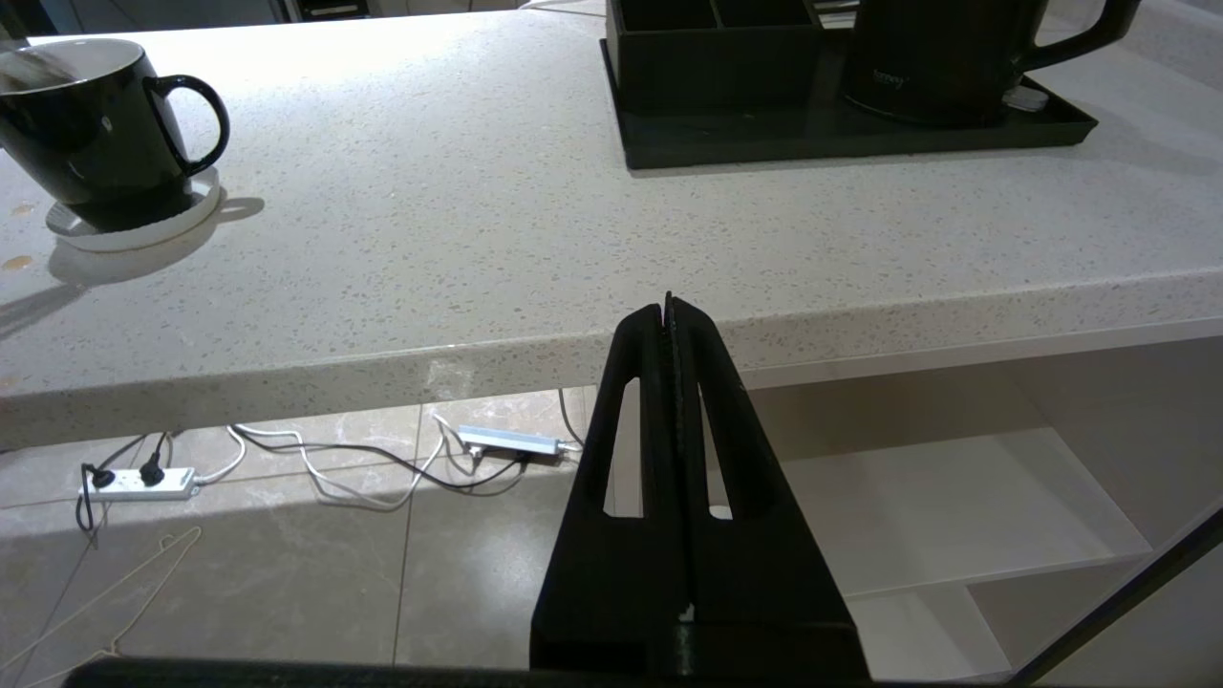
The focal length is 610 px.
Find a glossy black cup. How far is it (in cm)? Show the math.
Location: (91, 137)
Endpoints: (54, 197), (143, 50)
Apparent size = √((143 − 54)² + (197 − 50)²) = 172 px
Real size ≈ 10.2 cm
Depth = focal length × real size ÷ apparent size = 610 × 10.2 ÷ 172 = 36.2 cm
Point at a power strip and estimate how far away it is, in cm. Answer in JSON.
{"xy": [176, 488], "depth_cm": 129.1}
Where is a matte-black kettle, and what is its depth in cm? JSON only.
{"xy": [944, 53], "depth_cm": 44.0}
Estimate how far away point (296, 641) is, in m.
1.089
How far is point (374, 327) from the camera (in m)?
0.326
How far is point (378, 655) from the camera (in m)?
1.068
